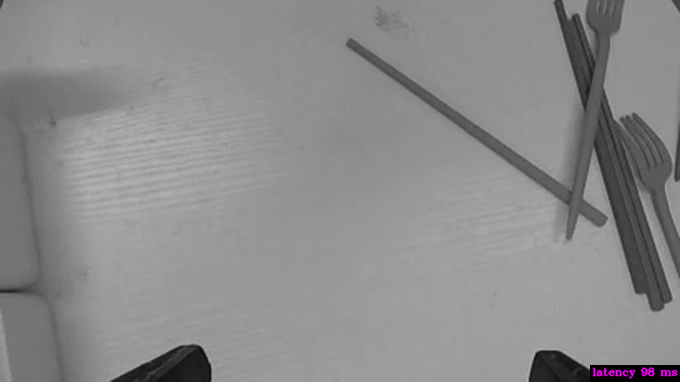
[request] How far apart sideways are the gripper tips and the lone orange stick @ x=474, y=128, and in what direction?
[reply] Right: 5.2 cm.
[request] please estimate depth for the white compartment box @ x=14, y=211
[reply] 31.3 cm.
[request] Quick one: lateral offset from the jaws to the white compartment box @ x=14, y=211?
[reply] Left: 17.9 cm.
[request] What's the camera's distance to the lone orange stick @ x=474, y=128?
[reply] 38.1 cm.
